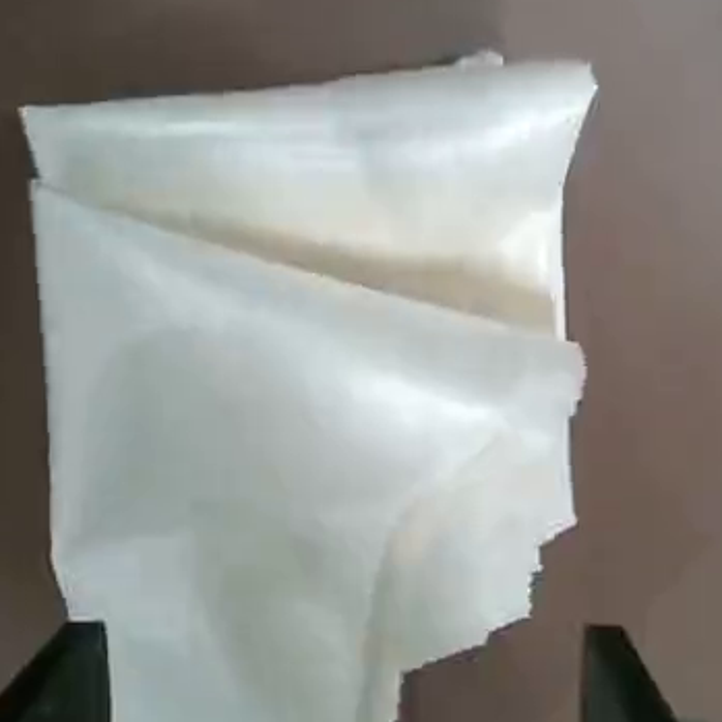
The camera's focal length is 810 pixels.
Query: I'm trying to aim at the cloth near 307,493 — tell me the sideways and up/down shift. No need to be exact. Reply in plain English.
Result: You'd go 0.02 meters to the left and 0.01 meters up.
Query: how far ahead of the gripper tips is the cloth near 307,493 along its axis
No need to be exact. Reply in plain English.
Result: About 0.08 meters, forward only.
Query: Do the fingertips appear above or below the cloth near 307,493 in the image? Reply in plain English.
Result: The fingertips appear below the cloth near 307,493 in the image.
